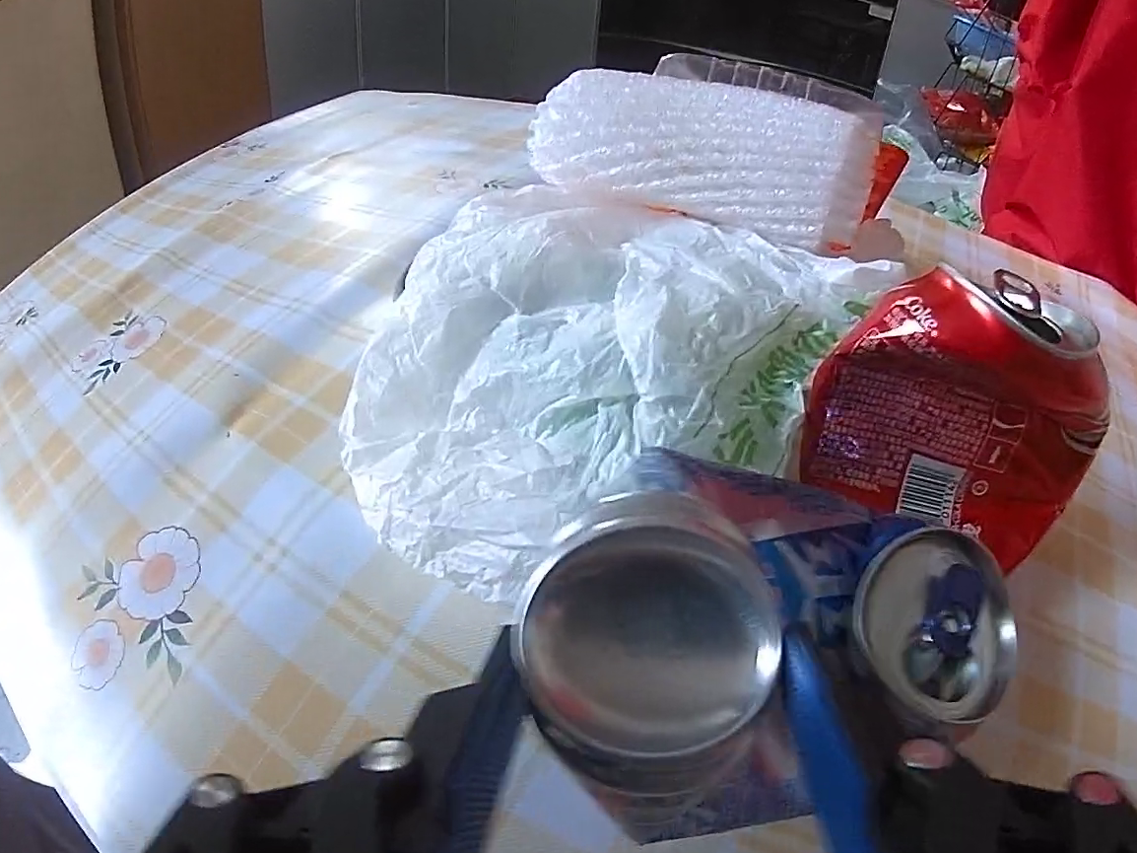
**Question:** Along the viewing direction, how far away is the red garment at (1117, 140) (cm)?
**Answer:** 30 centimetres.

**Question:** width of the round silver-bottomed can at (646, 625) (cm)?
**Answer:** 5 centimetres.

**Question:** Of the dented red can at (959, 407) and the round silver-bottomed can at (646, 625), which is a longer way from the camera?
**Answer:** The dented red can.

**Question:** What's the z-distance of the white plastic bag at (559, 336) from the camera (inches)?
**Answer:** 7 inches.

